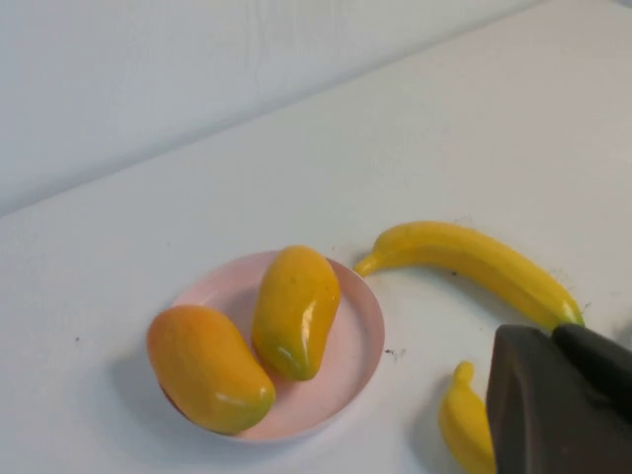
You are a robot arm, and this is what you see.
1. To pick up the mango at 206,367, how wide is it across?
6.5 centimetres
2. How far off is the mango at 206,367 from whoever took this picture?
40.8 centimetres
